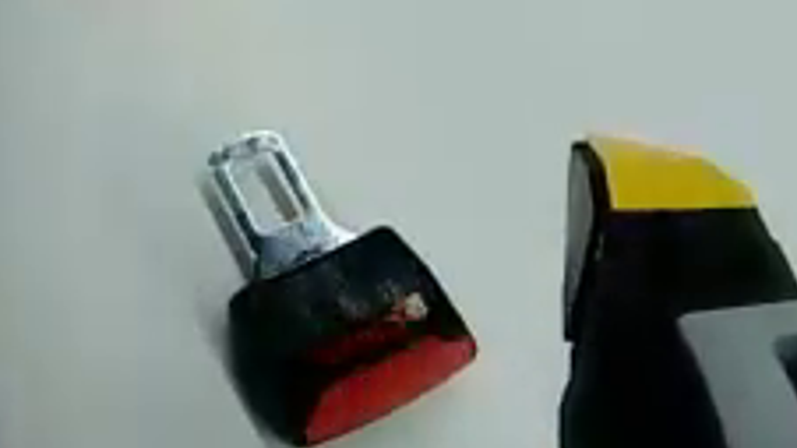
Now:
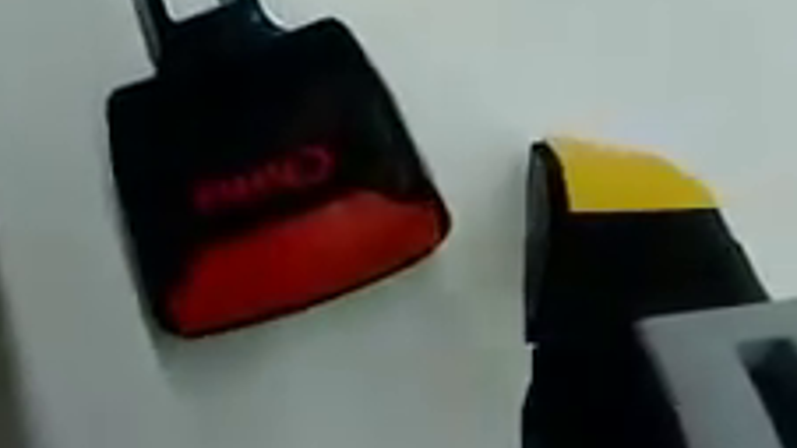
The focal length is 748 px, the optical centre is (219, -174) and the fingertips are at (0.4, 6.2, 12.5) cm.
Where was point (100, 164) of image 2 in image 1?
[212, 353]
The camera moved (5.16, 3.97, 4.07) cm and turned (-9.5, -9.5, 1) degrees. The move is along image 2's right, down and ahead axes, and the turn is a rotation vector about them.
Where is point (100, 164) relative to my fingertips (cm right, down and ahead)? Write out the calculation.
In image 1: (212, 353)
Lens distortion: significant, but it mostly cancels in the depth
Without the rotation = (212, 353) rotated by (9.5, 9.5, -1) degrees = (340, 189)
Disparity in x = 340 - 100 = 240 px
Pixels from centre = 340 - 219 = 121 px
Depth = (focal length * move right - pixels from centre * move ahead) / disparity = (748 * 5.16 - 121 * 4.07) / 240 = (3859.68 - 492.47) / 240 = 3367.21 / 240 = 14.0 cm
Right of the camera ~ -2.4 cm
Down from the camera ~ 6.9 cm
Offset = (right, down, depth) - fingertips = (-2.4, 6.9, 14.0) - (0.4, 6.2, 12.5) = (-2.8, 0.7, 1.5) cm
Between the fingers? maybe
